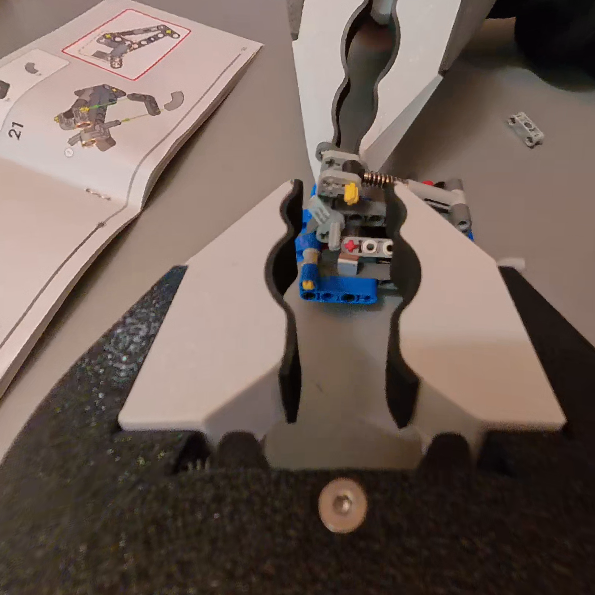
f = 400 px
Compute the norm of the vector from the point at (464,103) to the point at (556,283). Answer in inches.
It comes to 4.8 inches.
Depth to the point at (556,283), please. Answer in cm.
18.4 centimeters or so.
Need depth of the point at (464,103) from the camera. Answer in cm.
Depth: 22.1 centimeters.
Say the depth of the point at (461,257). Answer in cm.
9.4 centimeters.
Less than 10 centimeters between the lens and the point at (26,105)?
No
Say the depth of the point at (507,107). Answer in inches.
8.6 inches, roughly.
